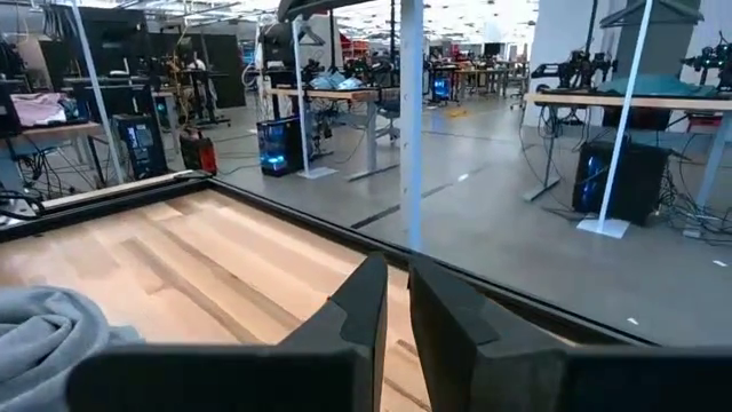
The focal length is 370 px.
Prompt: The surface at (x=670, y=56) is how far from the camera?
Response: 236.8 cm

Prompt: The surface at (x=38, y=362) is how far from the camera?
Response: 27.2 cm

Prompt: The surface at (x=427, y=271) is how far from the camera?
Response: 9.0 cm

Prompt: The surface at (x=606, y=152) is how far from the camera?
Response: 249.5 cm

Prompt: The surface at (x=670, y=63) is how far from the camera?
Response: 239.6 cm

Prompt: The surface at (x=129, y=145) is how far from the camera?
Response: 334.9 cm

